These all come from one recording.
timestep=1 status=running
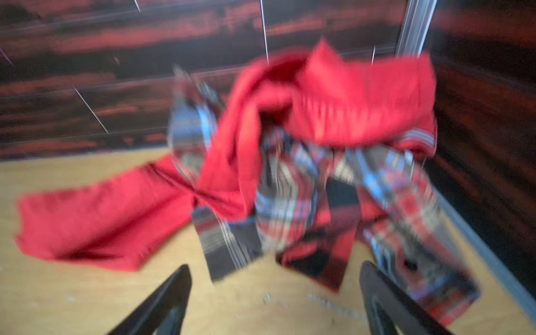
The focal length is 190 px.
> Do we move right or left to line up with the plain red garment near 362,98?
right
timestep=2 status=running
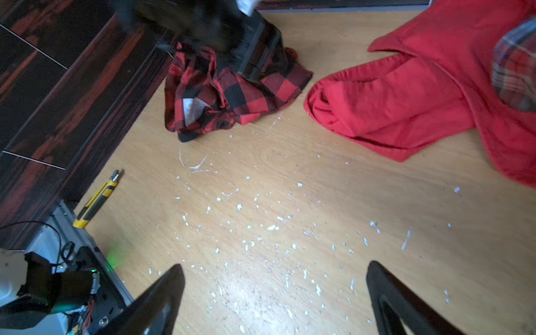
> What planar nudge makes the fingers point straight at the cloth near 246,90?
left 4.0cm; up 4.5cm
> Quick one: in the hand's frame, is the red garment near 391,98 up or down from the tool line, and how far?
up 4.9cm
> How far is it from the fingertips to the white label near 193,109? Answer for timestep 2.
37.1cm
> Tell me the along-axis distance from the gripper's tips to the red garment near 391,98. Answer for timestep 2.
19.5cm
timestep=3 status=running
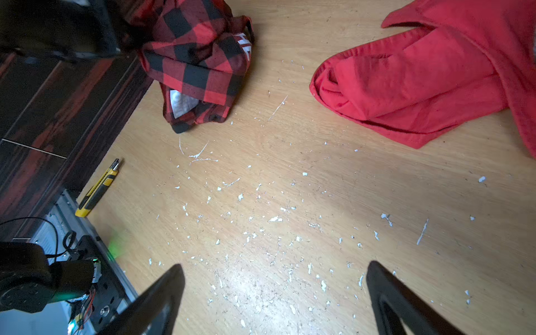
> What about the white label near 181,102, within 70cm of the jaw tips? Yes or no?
yes
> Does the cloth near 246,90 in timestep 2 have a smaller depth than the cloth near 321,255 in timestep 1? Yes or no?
no
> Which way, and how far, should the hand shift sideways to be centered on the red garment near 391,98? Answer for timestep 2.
right 16.4cm
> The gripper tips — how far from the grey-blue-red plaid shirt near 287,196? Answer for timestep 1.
11.1cm
